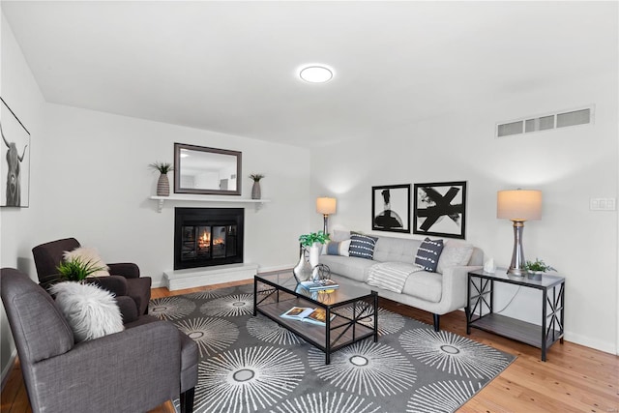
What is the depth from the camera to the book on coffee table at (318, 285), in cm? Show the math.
Opposite edges: (297, 286), (338, 284)
True size across the line of sight ~ 38.8 cm
Size in pixels = sqrt((338 - 297)**2 + (286 - 284)**2) = 41 px
Focal length ~ 310 px
Depth = focal length * true size / size in pixels = 310 * 38.8 / 41 = 293.4 cm
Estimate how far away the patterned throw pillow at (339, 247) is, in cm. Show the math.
Opposite edges: (326, 247), (349, 247)
True size across the line of sight ~ 33.2 cm
Size in pixels = 349 - 326 = 23 px
Depth = focal length * true size / size in pixels = 310 * 33.2 / 23 = 447.5 cm
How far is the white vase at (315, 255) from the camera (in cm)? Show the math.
Opposite edges: (317, 242), (311, 268)
True size across the line of sight ~ 26.9 cm
Size in pixels = sqrt((317 - 311)**2 + (268 - 242)**2) = 27 px
Depth = focal length * true size / size in pixels = 310 * 26.9 / 27 = 308.9 cm
